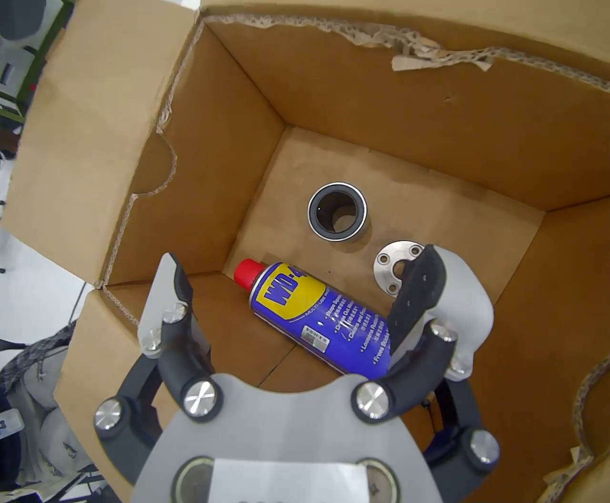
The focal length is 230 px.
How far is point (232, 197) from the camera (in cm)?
27.6
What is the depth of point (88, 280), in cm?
18.5
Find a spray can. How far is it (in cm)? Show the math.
Pixel: (323, 323)
Edges: (297, 342), (332, 288)
Size in the image = sqrt((332 - 297)^2 + (342 - 288)^2) = 64 px
Real size ≈ 6.1 cm
Depth = focal length * real size / size in the image = 230 * 6.1 / 64 = 21.9 cm
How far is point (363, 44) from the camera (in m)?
0.116
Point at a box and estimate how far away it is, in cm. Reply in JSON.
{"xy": [381, 94], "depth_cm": 15.0}
